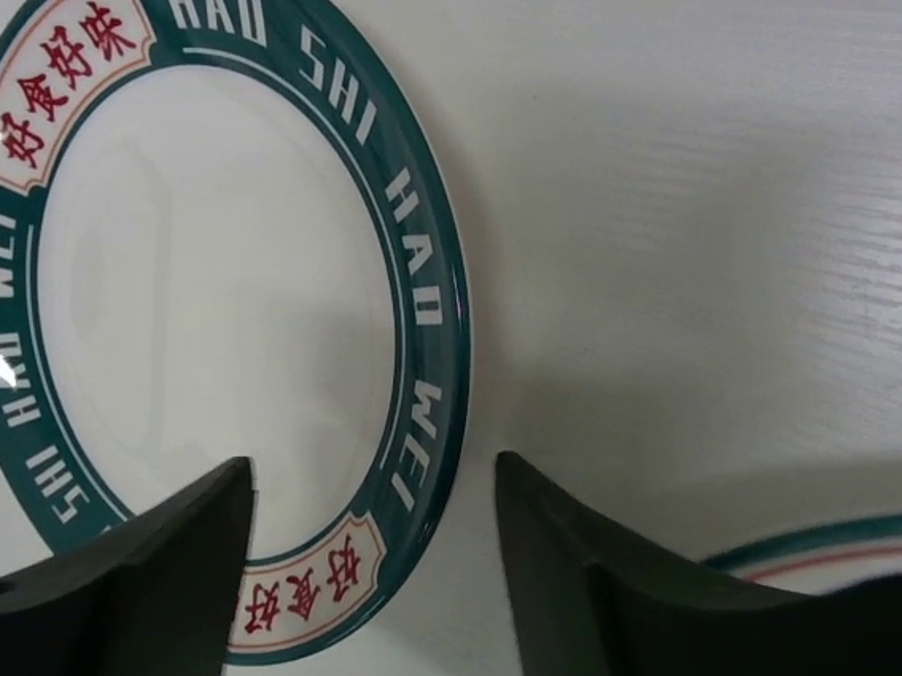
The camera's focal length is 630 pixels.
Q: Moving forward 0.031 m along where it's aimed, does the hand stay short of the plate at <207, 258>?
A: Yes.
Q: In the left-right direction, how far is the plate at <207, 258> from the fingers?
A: 0.051 m left.
